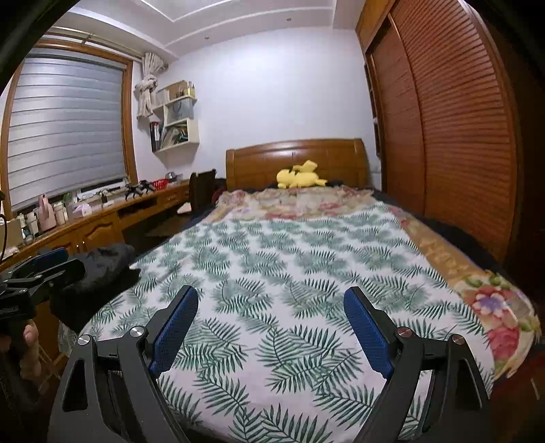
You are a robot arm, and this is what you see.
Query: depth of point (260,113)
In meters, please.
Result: 1.90
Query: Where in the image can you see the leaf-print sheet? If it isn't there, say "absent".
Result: (289,273)
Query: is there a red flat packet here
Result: nope
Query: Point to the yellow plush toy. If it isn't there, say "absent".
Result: (301,176)
